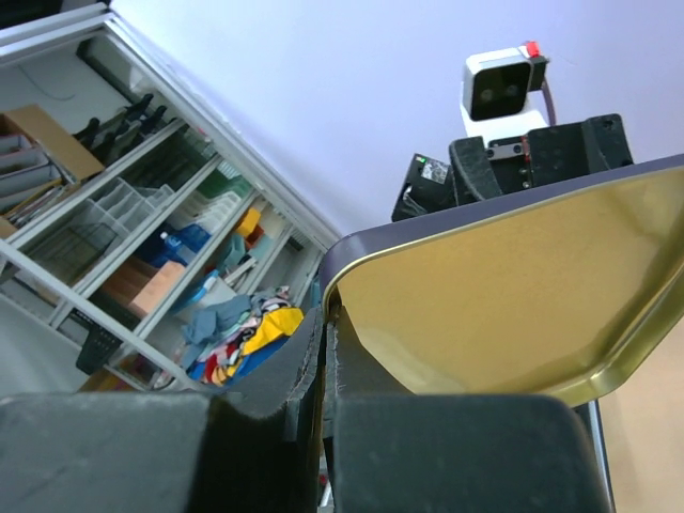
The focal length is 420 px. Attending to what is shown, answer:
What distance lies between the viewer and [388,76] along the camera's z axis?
60.4cm

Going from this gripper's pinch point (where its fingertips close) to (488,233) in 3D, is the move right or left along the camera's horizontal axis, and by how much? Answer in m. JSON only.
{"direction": "right", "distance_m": 0.055}

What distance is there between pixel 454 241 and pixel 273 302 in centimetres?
210.3

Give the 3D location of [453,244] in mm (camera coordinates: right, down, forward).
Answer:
(38, -5, 146)

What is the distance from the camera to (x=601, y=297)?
0.618 ft

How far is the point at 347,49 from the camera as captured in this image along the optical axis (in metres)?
0.595

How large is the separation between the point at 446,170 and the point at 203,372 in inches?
69.20

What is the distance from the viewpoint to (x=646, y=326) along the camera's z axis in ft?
0.699

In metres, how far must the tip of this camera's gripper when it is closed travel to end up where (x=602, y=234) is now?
0.108

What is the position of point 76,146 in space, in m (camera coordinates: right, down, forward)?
(-1.288, -0.542, 2.007)

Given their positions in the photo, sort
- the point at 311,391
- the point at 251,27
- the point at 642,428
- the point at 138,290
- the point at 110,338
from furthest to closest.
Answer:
the point at 138,290 → the point at 110,338 → the point at 251,27 → the point at 642,428 → the point at 311,391

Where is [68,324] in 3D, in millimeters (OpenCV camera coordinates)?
(-1339, 314, 2031)

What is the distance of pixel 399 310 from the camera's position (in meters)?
0.162

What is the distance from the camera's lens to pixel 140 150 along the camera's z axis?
231.8 centimetres

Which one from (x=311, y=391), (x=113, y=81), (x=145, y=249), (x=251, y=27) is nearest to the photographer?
(x=311, y=391)

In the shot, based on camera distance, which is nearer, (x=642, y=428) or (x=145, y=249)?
(x=642, y=428)

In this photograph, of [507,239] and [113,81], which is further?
[113,81]

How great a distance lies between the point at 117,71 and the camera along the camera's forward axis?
2735 millimetres

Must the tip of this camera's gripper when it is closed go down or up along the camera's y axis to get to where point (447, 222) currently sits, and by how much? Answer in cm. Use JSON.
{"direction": "up", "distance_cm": 3.1}

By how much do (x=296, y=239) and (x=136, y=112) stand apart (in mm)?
1293

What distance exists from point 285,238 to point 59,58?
1793 mm

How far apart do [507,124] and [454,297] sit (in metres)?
0.213

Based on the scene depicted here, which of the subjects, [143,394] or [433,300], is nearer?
[143,394]

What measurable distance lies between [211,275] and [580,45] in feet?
6.926

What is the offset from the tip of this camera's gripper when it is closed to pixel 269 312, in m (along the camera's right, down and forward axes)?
(-0.353, 0.235, 1.886)

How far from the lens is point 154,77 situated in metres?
0.691

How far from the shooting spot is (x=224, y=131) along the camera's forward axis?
0.729m
